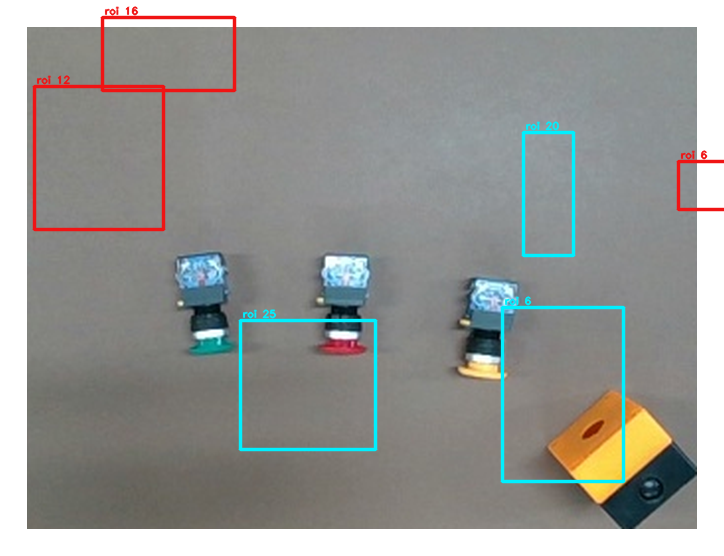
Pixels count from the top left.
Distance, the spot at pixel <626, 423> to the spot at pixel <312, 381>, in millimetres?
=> 245 mm.
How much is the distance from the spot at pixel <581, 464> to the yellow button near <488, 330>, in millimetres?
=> 124 mm.
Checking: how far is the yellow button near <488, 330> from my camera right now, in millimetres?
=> 603 mm.
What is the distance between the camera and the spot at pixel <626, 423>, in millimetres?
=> 554 mm.
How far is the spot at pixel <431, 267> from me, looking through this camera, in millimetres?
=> 620 mm.
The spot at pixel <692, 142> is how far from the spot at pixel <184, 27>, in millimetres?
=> 408 mm.
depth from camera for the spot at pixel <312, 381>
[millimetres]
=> 625 mm.
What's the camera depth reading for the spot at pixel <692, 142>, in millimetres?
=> 611 mm.
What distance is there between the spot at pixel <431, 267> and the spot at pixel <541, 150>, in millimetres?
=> 126 mm.
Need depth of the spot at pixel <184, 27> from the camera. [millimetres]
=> 607 mm.
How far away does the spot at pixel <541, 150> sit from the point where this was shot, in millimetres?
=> 613 mm.
